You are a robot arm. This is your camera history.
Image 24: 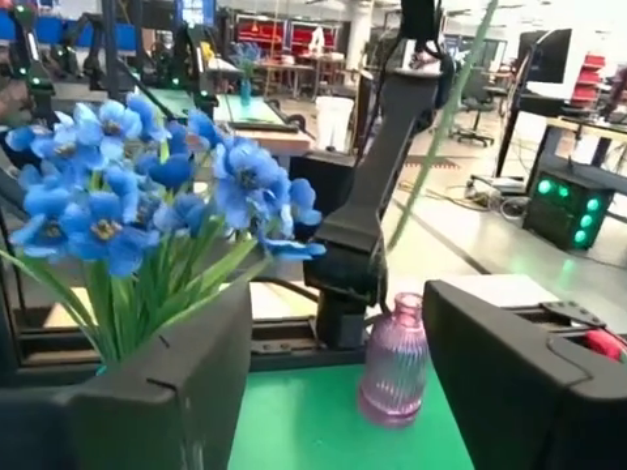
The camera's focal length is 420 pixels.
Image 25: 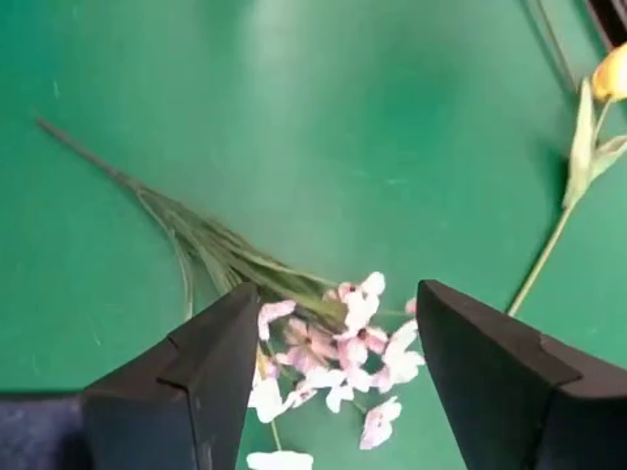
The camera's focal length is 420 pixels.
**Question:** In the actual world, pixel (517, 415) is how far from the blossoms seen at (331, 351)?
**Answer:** 0.6 ft

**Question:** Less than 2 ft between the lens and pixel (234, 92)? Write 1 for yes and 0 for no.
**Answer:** 1

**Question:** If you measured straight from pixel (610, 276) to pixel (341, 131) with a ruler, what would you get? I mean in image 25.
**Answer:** 0.8 ft

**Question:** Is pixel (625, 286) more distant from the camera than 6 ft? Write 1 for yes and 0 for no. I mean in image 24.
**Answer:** 1

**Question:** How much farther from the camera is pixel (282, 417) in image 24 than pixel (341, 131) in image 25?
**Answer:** 0.2 ft

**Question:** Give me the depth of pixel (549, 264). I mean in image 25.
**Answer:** 1.1 ft

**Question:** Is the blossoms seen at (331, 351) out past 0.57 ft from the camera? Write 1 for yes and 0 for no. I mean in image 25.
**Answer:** 1

